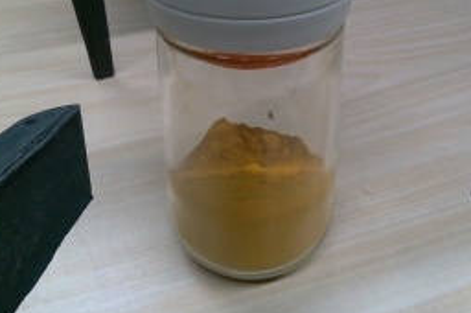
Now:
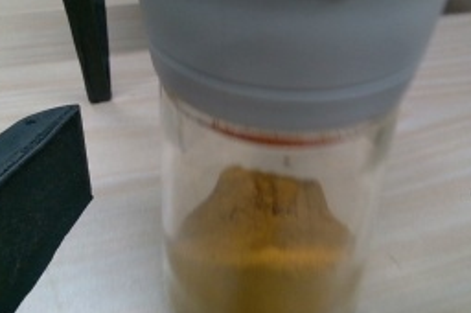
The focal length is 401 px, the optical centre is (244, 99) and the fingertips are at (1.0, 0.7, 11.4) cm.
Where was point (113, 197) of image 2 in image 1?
[121, 155]
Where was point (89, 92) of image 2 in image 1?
[94, 70]
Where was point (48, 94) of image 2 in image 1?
[56, 74]
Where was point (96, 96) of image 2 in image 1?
[100, 73]
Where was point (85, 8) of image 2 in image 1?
out of view
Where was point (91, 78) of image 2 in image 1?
[95, 55]
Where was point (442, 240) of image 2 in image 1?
[409, 175]
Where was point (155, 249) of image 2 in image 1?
[160, 193]
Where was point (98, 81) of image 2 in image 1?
[102, 59]
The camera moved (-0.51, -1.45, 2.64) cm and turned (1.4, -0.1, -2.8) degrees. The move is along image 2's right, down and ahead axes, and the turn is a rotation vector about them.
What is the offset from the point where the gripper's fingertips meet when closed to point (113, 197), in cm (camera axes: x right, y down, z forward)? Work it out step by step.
Same point in image 1: (121, 155)
Lens distortion: small
With the camera's turn undone = (121, 155) rotated by (-1.4, 0.1, 2.8) degrees = (118, 159)
Parallax in y = 159 − 197 = -38 px
Pixels from centre = 159 − 99 = 60 px
Depth = (focal length × move down − pixels from centre × move ahead) / parallax = (401 × (-1.45) − 60 × 2.64) / (-38) = (-581.45 − 158.4) / (-38) = -739.85 / (-38) = 19.5 cm
Right of the camera = (x − centre x) × depth / focal length = (113 − 244) × 19.5 / 401 = -6.4 cm
Down from the camera = (y − centre y) × depth / focal length = (197 − 99) × 19.5 / 401 = 4.8 cm
From the fingertips = (right, down, depth) − fingertips = (-6.4, 4.8, 19.5) − (1.0, 0.7, 11.4) = (-7.4, 4.1, 8.1) cm
Would closing now pinch that exact spot? no
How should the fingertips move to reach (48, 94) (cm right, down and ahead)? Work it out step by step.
Same point in image 1: (56, 74)
Lens distortion: small
With the camera's turn undone = (56, 74) rotated by (-1.4, 0.1, 2.8) degrees = (58, 75)
Parallax in y = 75 − 94 = -19 px
Pixels from centre = 75 − 99 = -24 px
Depth = (focal length × move down − pixels from centre × move ahead) / parallax = (401 × (-1.45) − (-24) × 2.64) / (-19) = (-581.45 − (-63.36)) / (-19) = -518.09 / (-19) = 27.3 cm
Right of the camera = (x − centre x) × depth / focal length = (48 − 244) × 27.3 / 401 = -13.3 cm
Down from the camera = (y − centre y) × depth / focal length = (94 − 99) × 27.3 / 401 = -0.3 cm
From the fingertips = (right, down, depth) − fingertips = (-13.3, -0.3, 27.3) − (1.0, 0.7, 11.4) = (-14.3, -1.0, 15.9) cm
Would closing now pinch that exact spot? no
